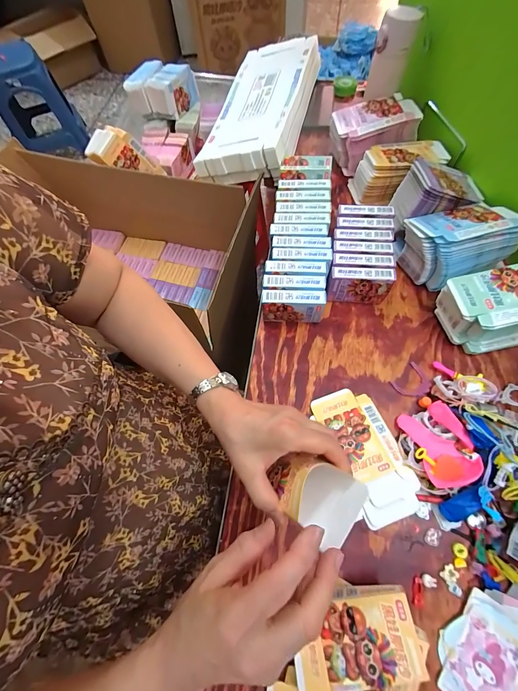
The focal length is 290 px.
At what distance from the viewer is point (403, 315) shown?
478 millimetres

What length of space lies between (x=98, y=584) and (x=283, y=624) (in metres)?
0.19

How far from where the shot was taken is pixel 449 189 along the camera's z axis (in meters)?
0.46

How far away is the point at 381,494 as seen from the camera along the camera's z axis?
37.1 centimetres

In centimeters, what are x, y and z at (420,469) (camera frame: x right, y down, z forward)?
(20.7, 15.8, 37.7)

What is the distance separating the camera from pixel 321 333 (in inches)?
18.64

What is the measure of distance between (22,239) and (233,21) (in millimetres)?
2223

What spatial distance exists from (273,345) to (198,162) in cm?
42.8

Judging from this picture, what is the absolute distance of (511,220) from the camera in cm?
43.3

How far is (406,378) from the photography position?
0.44 metres

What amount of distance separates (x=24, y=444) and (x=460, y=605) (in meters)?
0.47

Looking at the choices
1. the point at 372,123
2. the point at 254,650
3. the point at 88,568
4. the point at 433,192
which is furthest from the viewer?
the point at 372,123

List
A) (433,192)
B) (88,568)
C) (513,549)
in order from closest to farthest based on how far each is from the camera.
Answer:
1. (88,568)
2. (513,549)
3. (433,192)

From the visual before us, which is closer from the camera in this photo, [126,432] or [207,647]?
[207,647]

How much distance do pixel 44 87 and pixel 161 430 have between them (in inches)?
76.23

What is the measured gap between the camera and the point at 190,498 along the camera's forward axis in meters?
0.37

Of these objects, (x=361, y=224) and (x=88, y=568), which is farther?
(x=361, y=224)

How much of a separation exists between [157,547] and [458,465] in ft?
1.22

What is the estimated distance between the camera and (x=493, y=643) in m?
0.31

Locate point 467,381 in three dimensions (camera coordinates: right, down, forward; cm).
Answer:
(29.5, 5.1, 41.8)

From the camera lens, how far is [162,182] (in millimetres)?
612

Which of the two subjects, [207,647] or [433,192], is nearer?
[207,647]

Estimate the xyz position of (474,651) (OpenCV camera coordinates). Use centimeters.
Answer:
(22.9, 32.6, 31.5)
